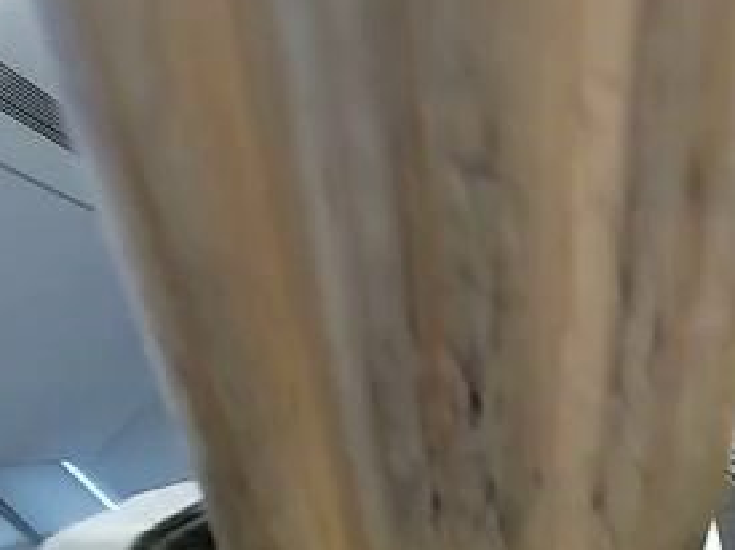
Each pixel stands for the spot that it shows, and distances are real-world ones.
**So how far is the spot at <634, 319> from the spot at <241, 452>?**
Around 1.3 inches

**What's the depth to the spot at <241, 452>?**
Around 2.6 inches

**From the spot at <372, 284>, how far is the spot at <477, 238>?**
Around 0.3 inches

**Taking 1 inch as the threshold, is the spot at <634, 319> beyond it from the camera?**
Yes

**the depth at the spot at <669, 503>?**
Around 2.6 inches

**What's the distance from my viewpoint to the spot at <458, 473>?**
Around 2.5 inches

